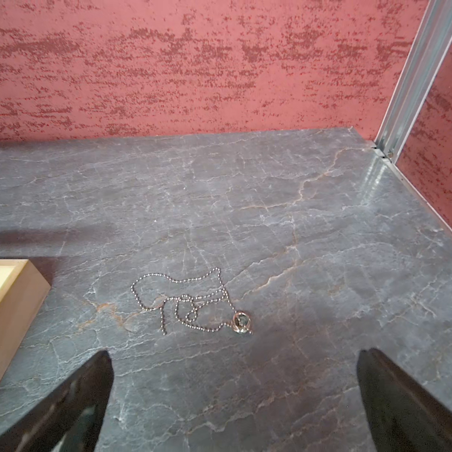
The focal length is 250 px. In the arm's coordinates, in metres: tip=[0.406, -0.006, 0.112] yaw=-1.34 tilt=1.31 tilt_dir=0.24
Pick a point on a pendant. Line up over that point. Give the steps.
Pendant: at (241, 319)
Going straight down, the gripper lands at: (239, 433)
Offset right in the picture ~ 0.001 m
Offset up in the picture ~ 0.071 m
Picture right, in the arm's axes = (cos(yaw), sin(yaw)) = (cos(-1.34), sin(-1.34)) = (0.229, -0.973)
Picture up, in the arm's axes = (-sin(yaw), cos(yaw)) = (0.973, 0.229)
Move = offset right * picture right + offset up * picture up = 0.001 * (0.229, -0.973) + 0.071 * (0.973, 0.229) = (0.069, 0.015) m
New position = tip + move = (0.406, -0.006) + (0.069, 0.015) = (0.475, 0.009) m
Distance to move = sqrt(0.069**2 + 0.015**2) = 0.071 m
Lined up before the move (within 0.02 m)? 0.071 >= 0.02, so no
